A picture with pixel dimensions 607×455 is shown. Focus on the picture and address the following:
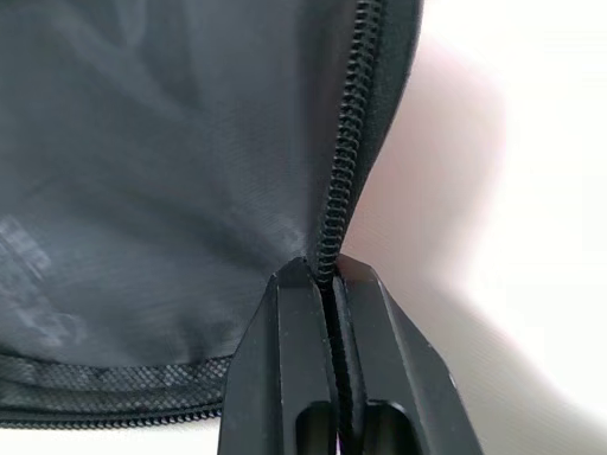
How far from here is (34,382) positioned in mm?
105

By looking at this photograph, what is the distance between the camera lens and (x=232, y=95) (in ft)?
0.399

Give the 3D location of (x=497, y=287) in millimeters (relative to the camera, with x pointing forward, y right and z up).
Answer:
(105, 42, -13)

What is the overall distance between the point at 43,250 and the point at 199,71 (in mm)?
65

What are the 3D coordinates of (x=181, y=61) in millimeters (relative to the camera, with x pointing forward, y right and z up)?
(134, -35, 48)

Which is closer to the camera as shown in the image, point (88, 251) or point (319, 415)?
point (319, 415)

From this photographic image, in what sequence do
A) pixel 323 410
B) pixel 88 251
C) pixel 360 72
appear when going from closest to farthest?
pixel 323 410 → pixel 360 72 → pixel 88 251

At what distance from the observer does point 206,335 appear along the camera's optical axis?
102mm

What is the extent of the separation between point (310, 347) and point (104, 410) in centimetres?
5.9

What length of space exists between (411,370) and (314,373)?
1.3 cm

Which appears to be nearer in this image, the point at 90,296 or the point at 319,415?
the point at 319,415

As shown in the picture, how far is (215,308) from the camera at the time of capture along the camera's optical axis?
104 mm

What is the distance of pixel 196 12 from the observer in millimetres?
137

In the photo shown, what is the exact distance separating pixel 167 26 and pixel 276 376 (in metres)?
0.119

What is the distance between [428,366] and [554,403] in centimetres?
4.4

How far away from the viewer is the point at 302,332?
0.225ft

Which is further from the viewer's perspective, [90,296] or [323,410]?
[90,296]

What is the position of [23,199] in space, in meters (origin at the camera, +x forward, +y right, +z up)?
(0.126, -0.079, 0.008)

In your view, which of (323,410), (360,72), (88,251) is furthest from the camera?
(88,251)

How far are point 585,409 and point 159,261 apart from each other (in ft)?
0.311

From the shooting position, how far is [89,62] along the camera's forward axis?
5.67 inches

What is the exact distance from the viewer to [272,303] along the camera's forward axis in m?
0.074

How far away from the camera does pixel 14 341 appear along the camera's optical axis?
114 mm
